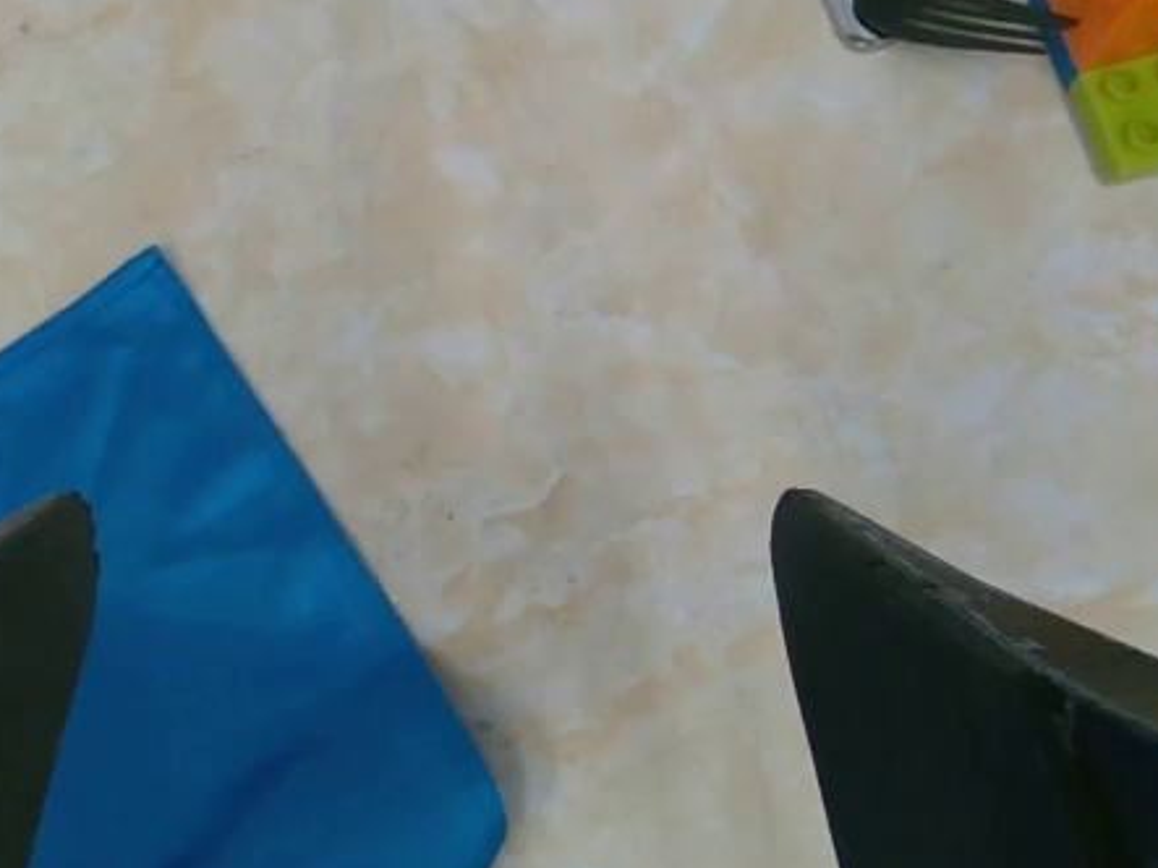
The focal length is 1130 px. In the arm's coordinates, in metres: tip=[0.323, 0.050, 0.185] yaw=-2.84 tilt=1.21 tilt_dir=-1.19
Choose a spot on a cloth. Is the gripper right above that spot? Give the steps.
Cloth: at (273, 824)
Spot straight below the gripper: (557, 639)
Error right in the picture: about -0.078 m
Error up in the picture: about -0.048 m
Picture right, in the arm's axes = (cos(yaw), sin(yaw)) = (cos(-2.84), sin(-2.84)) = (-0.955, -0.297)
Picture up, in the arm's axes = (-sin(yaw), cos(yaw)) = (0.297, -0.955)
Move = error right * picture right + error up * picture up = -0.078 * (-0.955, -0.297) + (-0.048) * (0.297, -0.955) = (0.060, 0.069) m
Goal = tip + move = (0.323, 0.050) + (0.060, 0.069) = (0.383, 0.119) m
Distance to move = sqrt(0.060^2 + 0.069^2) = 0.091 m
Lined up (within 0.02 m)? 0.091 >= 0.02, so no
